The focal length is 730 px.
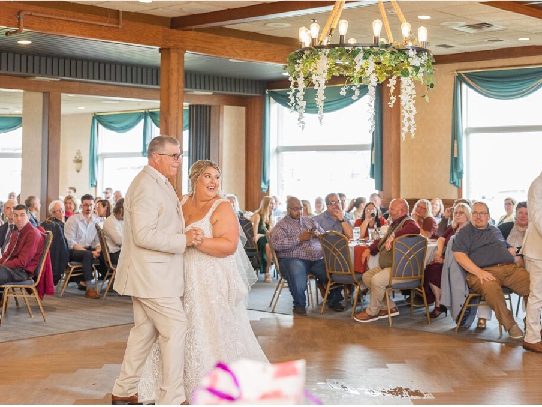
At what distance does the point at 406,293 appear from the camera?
28.4 ft

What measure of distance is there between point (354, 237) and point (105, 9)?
13.2 feet

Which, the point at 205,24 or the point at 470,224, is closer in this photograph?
the point at 470,224

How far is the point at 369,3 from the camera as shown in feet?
24.7

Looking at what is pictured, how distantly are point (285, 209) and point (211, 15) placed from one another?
7.12 m

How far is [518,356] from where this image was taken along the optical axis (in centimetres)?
605

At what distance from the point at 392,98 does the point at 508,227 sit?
3.01 m

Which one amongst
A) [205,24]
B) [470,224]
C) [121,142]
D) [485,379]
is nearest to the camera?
[485,379]

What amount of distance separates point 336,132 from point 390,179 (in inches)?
102

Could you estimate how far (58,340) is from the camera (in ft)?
21.8

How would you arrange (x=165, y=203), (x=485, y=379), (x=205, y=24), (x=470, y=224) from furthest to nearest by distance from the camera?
(x=205, y=24)
(x=470, y=224)
(x=485, y=379)
(x=165, y=203)

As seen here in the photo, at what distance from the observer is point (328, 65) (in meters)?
5.56

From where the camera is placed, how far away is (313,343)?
6501mm

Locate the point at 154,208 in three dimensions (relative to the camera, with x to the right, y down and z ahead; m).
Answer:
(-0.67, 0.03, 4.19)

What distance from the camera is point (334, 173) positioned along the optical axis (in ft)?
50.5

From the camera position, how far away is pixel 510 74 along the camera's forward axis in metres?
11.9

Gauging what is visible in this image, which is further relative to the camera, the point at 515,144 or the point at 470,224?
the point at 515,144

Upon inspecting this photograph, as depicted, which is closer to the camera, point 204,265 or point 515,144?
point 204,265

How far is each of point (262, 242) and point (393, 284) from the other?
369 centimetres

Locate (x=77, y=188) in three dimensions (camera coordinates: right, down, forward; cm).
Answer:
(-564, -45, 2138)

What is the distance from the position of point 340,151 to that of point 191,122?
3295mm

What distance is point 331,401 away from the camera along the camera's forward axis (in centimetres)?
474

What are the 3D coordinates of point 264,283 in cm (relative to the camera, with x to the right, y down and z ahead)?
(-9, 115, 1054)
